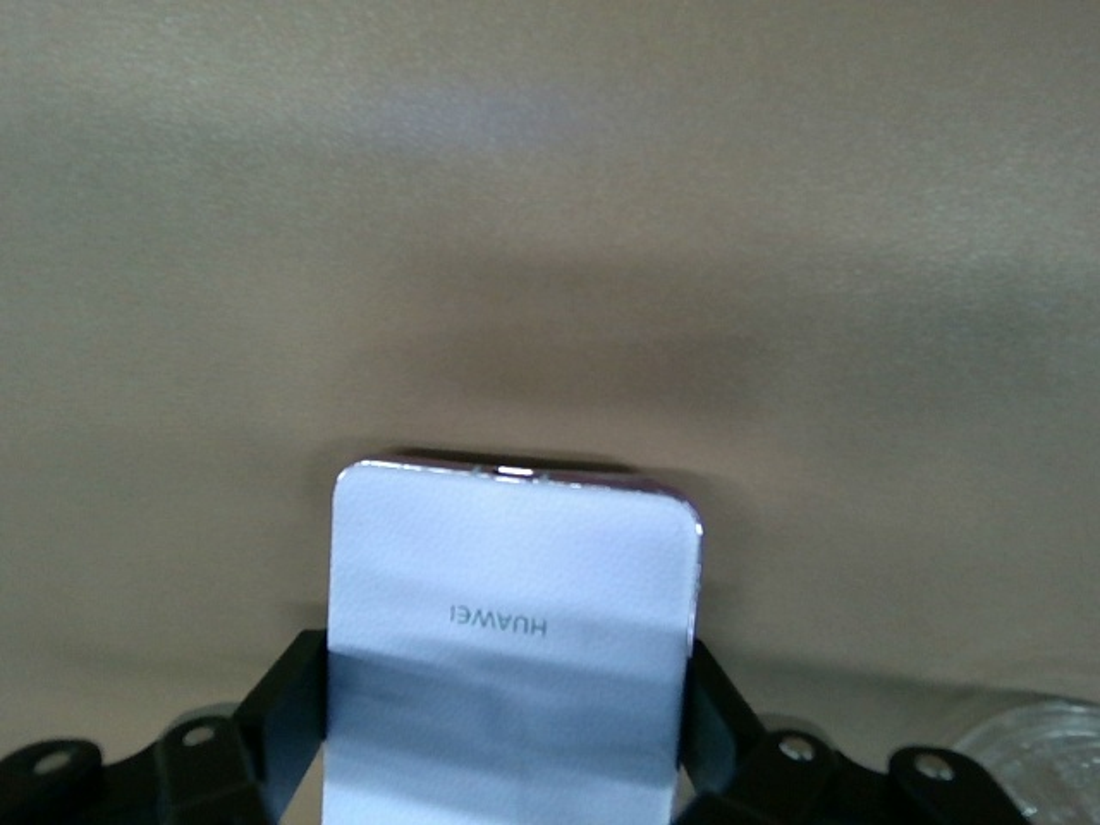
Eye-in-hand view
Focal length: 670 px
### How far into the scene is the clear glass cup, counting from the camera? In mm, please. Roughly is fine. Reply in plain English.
161 mm.

